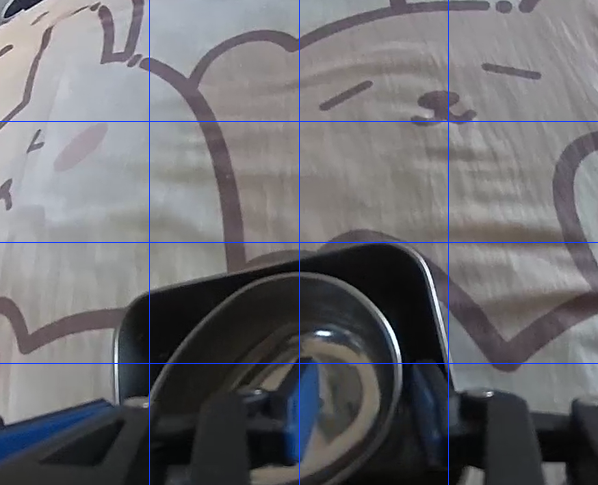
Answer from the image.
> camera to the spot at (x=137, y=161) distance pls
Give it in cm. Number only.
32.9
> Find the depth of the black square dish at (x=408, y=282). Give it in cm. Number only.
17.7
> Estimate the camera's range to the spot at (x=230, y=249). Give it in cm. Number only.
27.8
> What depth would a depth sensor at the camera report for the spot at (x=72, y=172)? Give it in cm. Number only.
34.6
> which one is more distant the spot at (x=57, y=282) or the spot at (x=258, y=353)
spot at (x=57, y=282)
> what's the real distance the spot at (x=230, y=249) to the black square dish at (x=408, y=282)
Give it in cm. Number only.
12.6
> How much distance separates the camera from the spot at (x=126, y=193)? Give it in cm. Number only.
31.9
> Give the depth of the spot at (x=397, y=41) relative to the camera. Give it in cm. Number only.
31.4
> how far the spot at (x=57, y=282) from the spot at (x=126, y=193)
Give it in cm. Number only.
7.3
